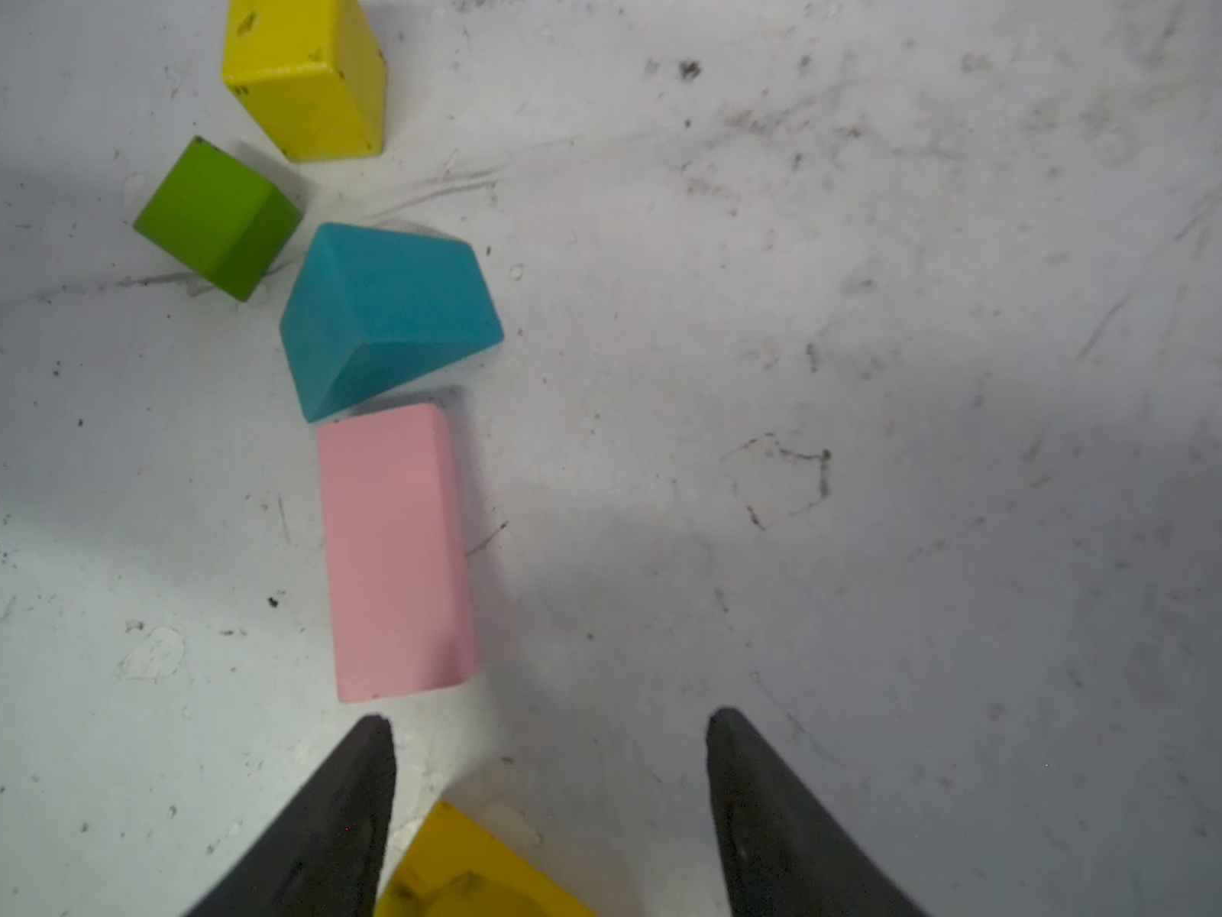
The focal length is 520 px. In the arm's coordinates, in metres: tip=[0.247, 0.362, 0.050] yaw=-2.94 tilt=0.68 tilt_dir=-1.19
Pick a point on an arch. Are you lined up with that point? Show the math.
Arch: pixel (470, 866)
Where the gripper would land, going straight down: (557, 695)
Offset right in the picture ≈ -0.016 m
Offset up in the picture ≈ -0.028 m
Picture right, in the arm's axes = (cos(yaw), sin(yaw)) = (cos(-2.94), sin(-2.94)) = (-0.980, -0.200)
Picture up, in the arm's axes = (-sin(yaw), cos(yaw)) = (0.200, -0.980)
Move = offset right × picture right + offset up × picture up = -0.016 × (-0.980, -0.200) + (-0.028) × (0.200, -0.980) = (0.010, 0.031) m
Goal = tip + move = (0.247, 0.362) + (0.010, 0.031) = (0.257, 0.393) m
Distance to move = √(0.010² + 0.031²) = 0.033 m
Lined up (within 0.02 m)? 0.033 ≥ 0.02, so no
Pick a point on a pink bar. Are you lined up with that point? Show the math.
Pink bar: pixel (395, 556)
Where the gripper would land, going straight down: (557, 695)
Offset right in the picture ≈ -0.035 m
Offset up in the picture ≈ 0.031 m
Picture right, in the arm's axes = (cos(yaw), sin(yaw)) = (cos(-2.94), sin(-2.94)) = (-0.980, -0.200)
Picture up, in the arm's axes = (-sin(yaw), cos(yaw)) = (0.200, -0.980)
Move = offset right × picture right + offset up × picture up = -0.035 × (-0.980, -0.200) + 0.031 × (0.200, -0.980) = (0.041, -0.023) m
Goal = tip + move = (0.247, 0.362) + (0.041, -0.023) = (0.288, 0.339) m
Distance to move = √(0.041² + (-0.023)²) = 0.047 m
Lined up (within 0.02 m)? 0.047 ≥ 0.02, so no
